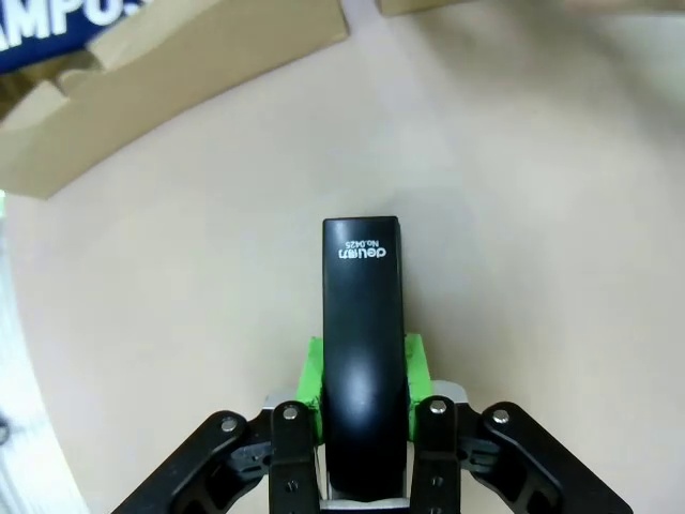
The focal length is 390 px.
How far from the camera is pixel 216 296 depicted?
0.662 feet

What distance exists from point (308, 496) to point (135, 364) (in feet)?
0.579

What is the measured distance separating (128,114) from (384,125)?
0.455ft

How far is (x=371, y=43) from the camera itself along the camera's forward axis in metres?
0.191

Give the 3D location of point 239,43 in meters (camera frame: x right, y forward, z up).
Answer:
(-0.050, 0.164, 0.107)

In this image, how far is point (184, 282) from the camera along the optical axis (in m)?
0.205

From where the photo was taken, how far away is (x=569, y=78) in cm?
17.3

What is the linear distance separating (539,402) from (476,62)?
0.591 ft

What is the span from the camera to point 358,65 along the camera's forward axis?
0.628ft

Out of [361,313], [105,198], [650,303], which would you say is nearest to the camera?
[361,313]

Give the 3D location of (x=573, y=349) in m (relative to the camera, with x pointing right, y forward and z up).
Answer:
(0.117, 0.172, -0.043)

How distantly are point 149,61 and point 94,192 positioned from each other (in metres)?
0.111

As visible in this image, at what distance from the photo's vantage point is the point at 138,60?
0.144 m

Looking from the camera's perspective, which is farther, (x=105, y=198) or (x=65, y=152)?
(x=105, y=198)

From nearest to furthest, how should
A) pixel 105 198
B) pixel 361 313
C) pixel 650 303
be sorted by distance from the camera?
pixel 361 313
pixel 650 303
pixel 105 198

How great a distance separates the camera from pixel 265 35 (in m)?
0.166

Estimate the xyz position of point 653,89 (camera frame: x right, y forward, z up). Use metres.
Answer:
(0.187, 0.164, 0.105)

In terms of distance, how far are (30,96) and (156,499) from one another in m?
0.182

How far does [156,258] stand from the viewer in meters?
0.208

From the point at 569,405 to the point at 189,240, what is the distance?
222 millimetres

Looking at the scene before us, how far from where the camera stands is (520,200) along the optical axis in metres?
0.178

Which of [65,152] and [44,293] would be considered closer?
[65,152]

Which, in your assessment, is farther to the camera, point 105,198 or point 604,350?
point 105,198
